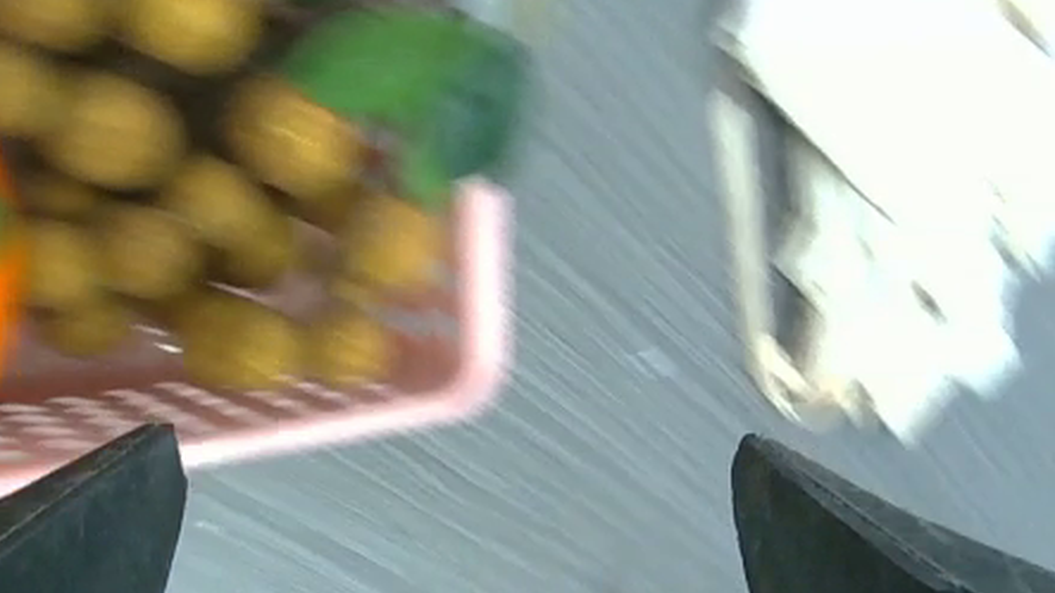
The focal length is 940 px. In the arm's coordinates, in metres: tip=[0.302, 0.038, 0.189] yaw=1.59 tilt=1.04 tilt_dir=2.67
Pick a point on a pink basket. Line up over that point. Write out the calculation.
Pink basket: at (53, 408)
Going straight down, the gripper lands at: (166, 394)
Gap right in the image ≈ -0.025 m
Gap up in the image ≈ -0.004 m
Image right, in the arm's axes = (cos(yaw), sin(yaw)) = (cos(1.59), sin(1.59)) = (-0.019, 1.000)
Image up, in the arm's axes = (-sin(yaw), cos(yaw)) = (-1.000, -0.019)
Move = gap right × image right + gap up × image up = -0.025 × (-0.019, 1.000) + (-0.004) × (-1.000, -0.019) = (0.004, -0.025) m
New position = tip + move = (0.302, 0.038) + (0.004, -0.025) = (0.306, 0.013) m
Distance to move = √(0.004² + (-0.025)²) = 0.025 m
Lined up to begin with (within 0.02 m)? 0.025 ≥ 0.02, so no
